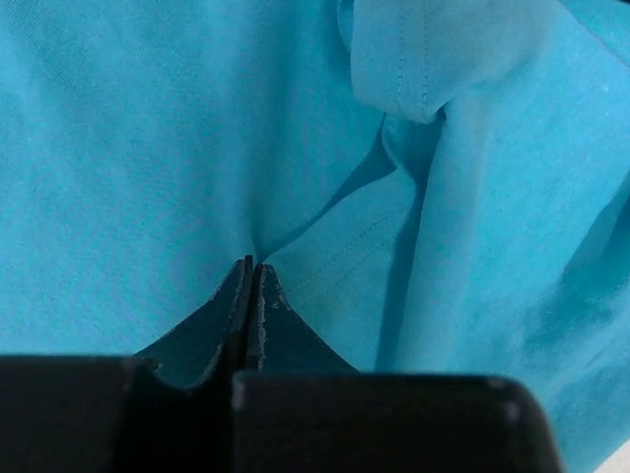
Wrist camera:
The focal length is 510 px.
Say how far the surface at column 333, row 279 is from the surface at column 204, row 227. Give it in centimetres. Roughly 4.3 centimetres.
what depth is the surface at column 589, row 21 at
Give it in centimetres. 16.3 centimetres from the camera.
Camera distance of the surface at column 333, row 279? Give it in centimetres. The surface at column 333, row 279 sits about 16.1 centimetres away.
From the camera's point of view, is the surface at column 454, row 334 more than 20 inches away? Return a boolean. false
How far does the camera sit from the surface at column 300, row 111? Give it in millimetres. About 152 millimetres from the camera.
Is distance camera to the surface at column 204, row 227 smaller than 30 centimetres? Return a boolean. true
